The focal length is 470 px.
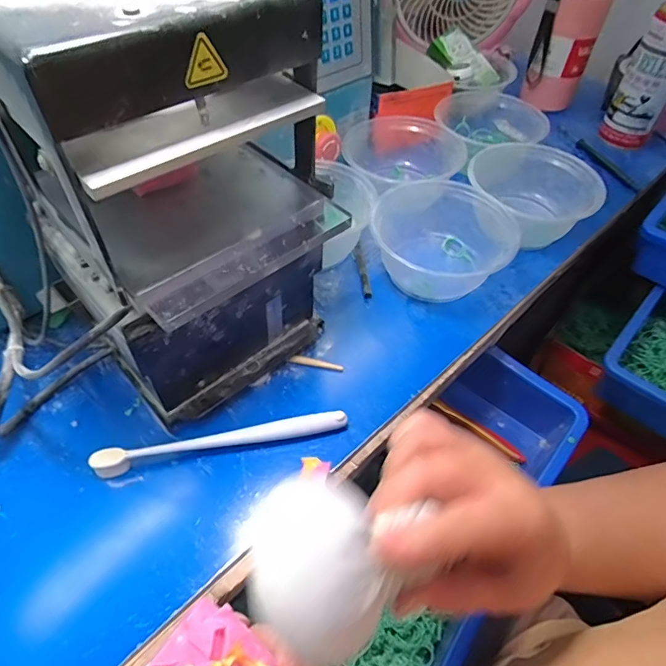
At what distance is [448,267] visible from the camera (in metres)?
0.482

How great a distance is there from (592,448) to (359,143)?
1.953 ft

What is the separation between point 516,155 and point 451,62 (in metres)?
0.243

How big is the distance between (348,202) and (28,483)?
0.378m

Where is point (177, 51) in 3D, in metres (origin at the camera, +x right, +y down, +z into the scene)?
(-0.065, -0.118, 0.195)

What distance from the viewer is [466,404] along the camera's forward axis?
544 millimetres

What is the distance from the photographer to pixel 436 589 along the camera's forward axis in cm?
19.4

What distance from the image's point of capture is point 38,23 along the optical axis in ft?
0.582

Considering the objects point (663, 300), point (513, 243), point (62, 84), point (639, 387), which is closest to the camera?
point (62, 84)

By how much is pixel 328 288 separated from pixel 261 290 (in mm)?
134

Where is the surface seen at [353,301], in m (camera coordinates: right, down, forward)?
(0.019, -0.030, 0.451)

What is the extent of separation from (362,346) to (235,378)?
11.6 cm

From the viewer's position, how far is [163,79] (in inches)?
7.77

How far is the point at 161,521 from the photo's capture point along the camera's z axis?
0.318 m

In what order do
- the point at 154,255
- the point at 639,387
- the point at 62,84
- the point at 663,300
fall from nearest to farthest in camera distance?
1. the point at 62,84
2. the point at 154,255
3. the point at 639,387
4. the point at 663,300

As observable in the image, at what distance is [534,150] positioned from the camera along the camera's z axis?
523 millimetres

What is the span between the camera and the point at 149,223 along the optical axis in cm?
28.0

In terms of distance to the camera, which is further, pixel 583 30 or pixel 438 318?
pixel 583 30

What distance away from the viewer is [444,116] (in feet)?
2.015

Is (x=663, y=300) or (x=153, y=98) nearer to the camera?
(x=153, y=98)

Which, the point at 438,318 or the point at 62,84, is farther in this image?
the point at 438,318

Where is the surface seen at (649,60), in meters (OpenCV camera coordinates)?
(0.382, -0.330, 0.562)

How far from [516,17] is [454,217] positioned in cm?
44.8
